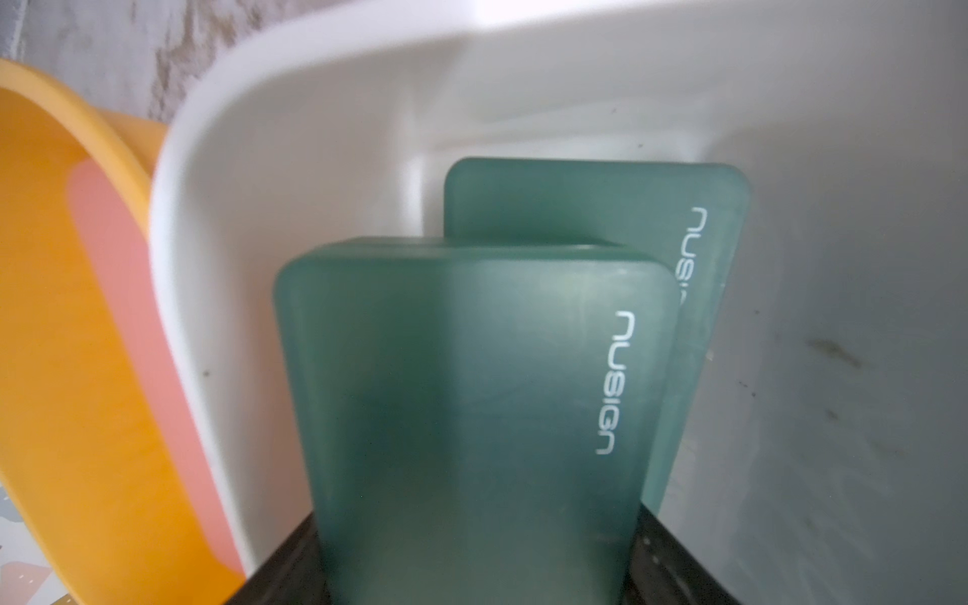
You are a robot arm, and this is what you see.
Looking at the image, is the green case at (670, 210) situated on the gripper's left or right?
right

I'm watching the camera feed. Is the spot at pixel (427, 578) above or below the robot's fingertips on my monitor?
below

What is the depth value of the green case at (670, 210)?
~3.2 inches

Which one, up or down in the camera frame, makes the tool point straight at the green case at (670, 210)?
up

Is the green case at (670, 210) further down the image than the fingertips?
no

